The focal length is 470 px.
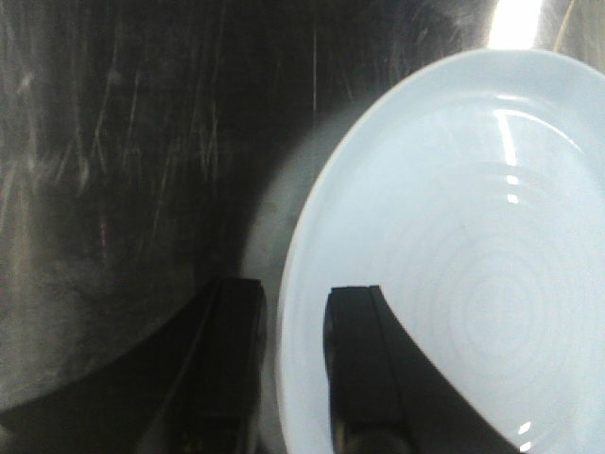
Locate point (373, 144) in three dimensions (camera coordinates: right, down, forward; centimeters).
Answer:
(3.0, -2.2, 16.9)

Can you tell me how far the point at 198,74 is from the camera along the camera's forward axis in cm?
14.6

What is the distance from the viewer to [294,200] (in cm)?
15.7

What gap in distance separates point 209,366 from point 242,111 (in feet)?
0.290

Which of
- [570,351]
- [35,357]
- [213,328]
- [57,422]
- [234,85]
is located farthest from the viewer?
[570,351]

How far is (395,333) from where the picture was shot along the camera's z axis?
0.301 feet

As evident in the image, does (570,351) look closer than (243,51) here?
No

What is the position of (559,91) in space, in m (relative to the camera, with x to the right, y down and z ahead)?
(0.105, -0.045, 0.185)

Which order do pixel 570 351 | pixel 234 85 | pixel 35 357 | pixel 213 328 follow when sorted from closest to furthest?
pixel 213 328 → pixel 35 357 → pixel 234 85 → pixel 570 351

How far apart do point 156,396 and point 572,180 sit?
0.191m

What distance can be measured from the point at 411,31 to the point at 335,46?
34 mm

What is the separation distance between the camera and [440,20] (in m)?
0.181

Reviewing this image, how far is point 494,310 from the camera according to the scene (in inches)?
7.13

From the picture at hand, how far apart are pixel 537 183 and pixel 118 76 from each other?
162mm

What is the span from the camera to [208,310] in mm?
98

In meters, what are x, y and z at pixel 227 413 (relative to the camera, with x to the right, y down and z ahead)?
(-0.010, 0.034, 0.077)

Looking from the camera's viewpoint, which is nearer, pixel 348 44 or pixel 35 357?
pixel 35 357

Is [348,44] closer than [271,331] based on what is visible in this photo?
No

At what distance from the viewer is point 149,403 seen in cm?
6.7

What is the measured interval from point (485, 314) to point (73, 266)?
0.476 feet

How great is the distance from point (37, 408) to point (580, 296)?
203 mm

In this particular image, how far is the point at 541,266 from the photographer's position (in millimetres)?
190

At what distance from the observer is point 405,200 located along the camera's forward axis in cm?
17.4
